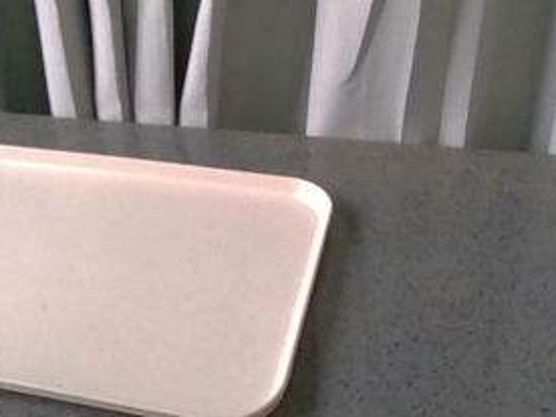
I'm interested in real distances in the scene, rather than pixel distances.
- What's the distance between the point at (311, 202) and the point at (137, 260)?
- That's roughly 5.1 in.
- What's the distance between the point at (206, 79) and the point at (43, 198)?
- That's roughly 6.3 in.
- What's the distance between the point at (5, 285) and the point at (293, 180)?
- That's roughly 8.2 in.
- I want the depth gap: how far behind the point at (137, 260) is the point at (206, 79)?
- Looks like 4.7 in.
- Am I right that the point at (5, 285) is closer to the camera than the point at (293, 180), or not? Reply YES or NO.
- YES
